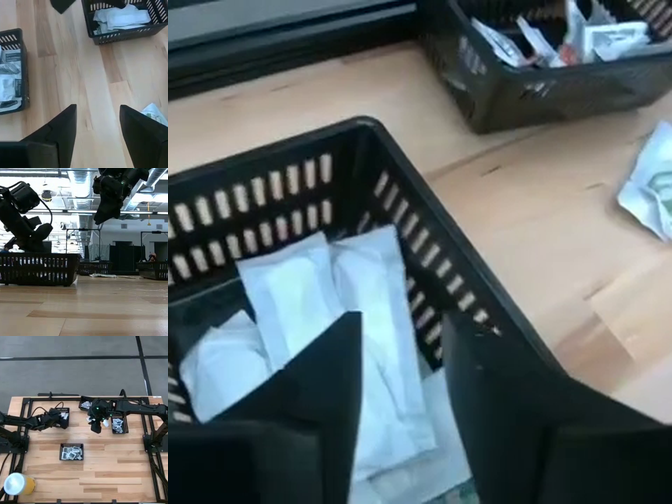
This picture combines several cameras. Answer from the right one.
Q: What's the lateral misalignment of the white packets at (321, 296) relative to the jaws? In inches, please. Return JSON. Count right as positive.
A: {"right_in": -1.0}
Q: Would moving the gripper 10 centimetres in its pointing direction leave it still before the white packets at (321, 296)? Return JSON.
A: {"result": false}
